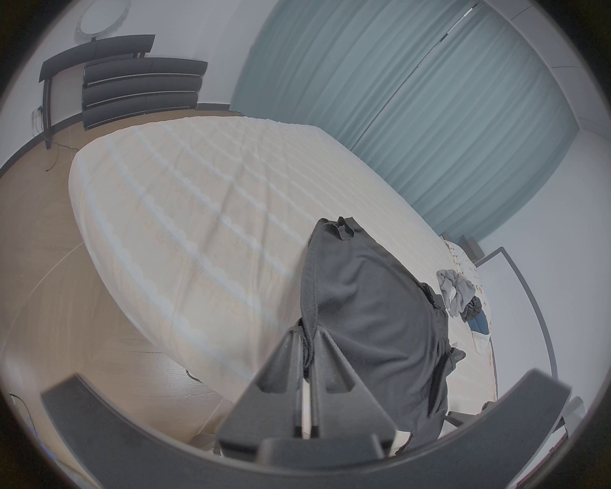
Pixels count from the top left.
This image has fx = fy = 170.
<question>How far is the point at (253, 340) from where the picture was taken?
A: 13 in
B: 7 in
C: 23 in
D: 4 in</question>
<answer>B</answer>
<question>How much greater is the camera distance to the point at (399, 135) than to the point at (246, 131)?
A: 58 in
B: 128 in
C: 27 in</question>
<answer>C</answer>
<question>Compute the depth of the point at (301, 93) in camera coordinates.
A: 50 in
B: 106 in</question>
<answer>A</answer>
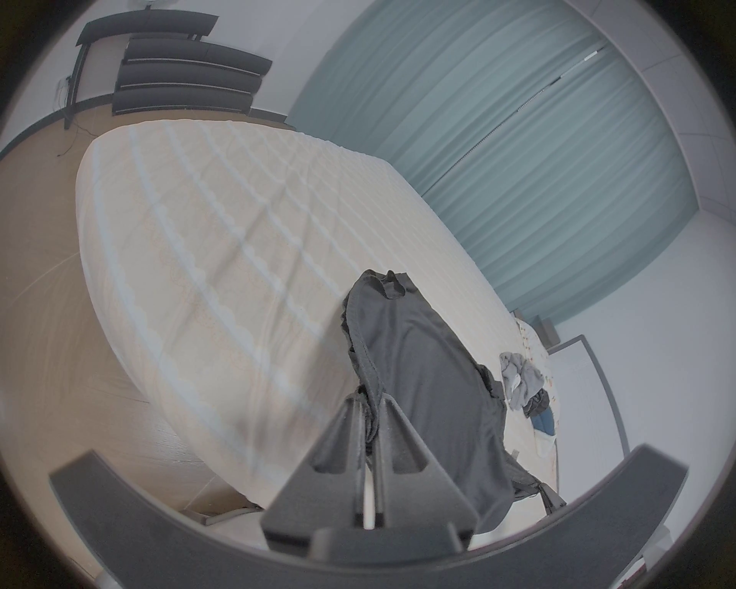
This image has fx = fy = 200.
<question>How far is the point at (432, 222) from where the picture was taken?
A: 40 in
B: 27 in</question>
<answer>A</answer>
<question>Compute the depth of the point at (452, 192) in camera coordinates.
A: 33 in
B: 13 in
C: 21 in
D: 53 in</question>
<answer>D</answer>
